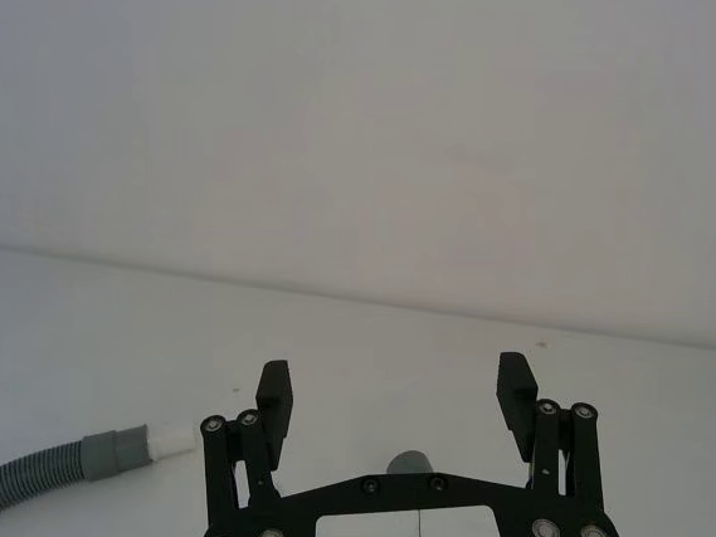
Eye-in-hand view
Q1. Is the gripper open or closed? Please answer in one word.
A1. Open

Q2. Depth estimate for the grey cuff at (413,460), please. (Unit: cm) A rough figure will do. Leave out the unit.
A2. 29

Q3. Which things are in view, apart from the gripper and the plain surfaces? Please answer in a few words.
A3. A ribbed hose and a rounded grey object

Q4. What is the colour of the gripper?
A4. Black

